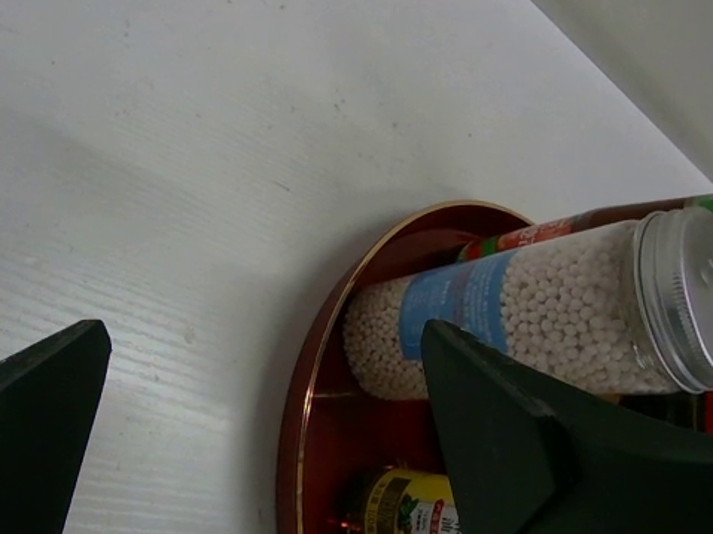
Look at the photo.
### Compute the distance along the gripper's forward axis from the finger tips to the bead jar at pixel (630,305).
1.9 cm ahead.

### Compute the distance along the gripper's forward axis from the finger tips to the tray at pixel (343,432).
3.1 cm ahead.

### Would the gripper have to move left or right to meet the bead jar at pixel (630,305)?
I'd say right.

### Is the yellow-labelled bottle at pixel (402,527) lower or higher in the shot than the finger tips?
In the shot, the yellow-labelled bottle at pixel (402,527) appears lower than the finger tips.

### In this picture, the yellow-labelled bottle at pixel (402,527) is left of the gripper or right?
Going by the photo, right.

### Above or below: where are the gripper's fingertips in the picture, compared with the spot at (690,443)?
The gripper's fingertips appear above the spot at (690,443) in the picture.

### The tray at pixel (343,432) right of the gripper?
Yes.

